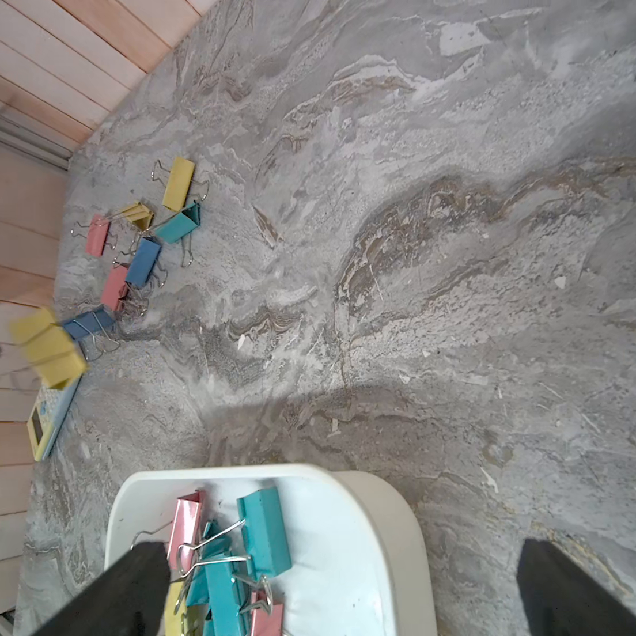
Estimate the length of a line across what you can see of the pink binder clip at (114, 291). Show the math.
True size ~ 5.3 cm
Edges: (109, 308), (124, 265)
Size in the image = sqrt((124 - 109)**2 + (308 - 265)**2) = 46 px
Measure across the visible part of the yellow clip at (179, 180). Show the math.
True size ~ 5.5 cm
Edges: (170, 210), (186, 159)
Size in the image = sqrt((186 - 170)**2 + (210 - 159)**2) = 53 px
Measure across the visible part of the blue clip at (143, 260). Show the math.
True size ~ 5.4 cm
Edges: (133, 285), (152, 240)
Size in the image = sqrt((152 - 133)**2 + (285 - 240)**2) = 49 px
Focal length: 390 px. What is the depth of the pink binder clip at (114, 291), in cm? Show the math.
Distance = focal length * true size / size in the image = 390 * 5.3 / 46 = 44.9 cm
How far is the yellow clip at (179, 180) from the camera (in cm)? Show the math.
Distance = focal length * true size / size in the image = 390 * 5.5 / 53 = 40.5 cm
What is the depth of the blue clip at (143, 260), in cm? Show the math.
Distance = focal length * true size / size in the image = 390 * 5.4 / 49 = 43.0 cm
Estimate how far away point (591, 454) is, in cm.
17.6
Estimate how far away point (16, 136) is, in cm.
67.9
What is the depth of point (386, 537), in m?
0.174
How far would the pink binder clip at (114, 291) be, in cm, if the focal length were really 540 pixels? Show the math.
Distance = focal length * true size / size in the image = 540 * 5.3 / 46 = 62.2 cm
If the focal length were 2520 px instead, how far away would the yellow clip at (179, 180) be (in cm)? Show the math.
Distance = focal length * true size / size in the image = 2520 * 5.5 / 53 = 261.5 cm
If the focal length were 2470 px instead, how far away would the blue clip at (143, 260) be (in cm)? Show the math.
Distance = focal length * true size / size in the image = 2470 * 5.4 / 49 = 272.2 cm
